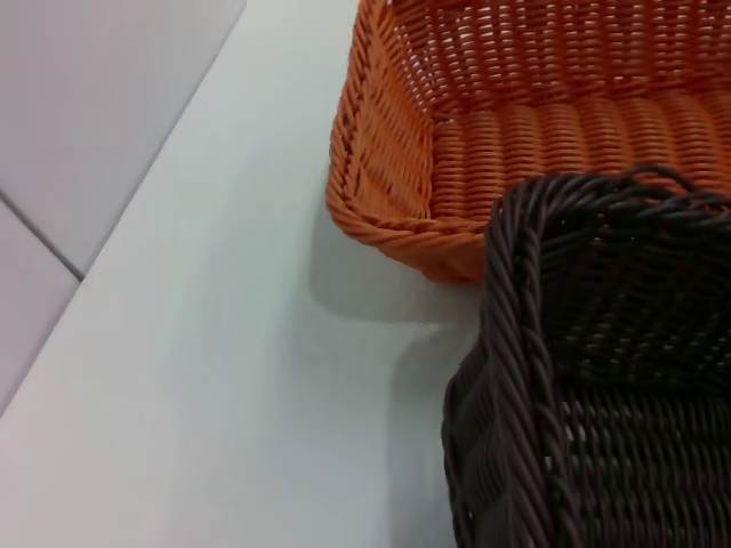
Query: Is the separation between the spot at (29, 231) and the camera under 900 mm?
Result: Yes
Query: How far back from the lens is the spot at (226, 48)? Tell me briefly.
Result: 616 mm, roughly.
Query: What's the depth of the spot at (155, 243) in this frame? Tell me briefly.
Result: 498 mm, roughly.
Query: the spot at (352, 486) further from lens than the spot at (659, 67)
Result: No
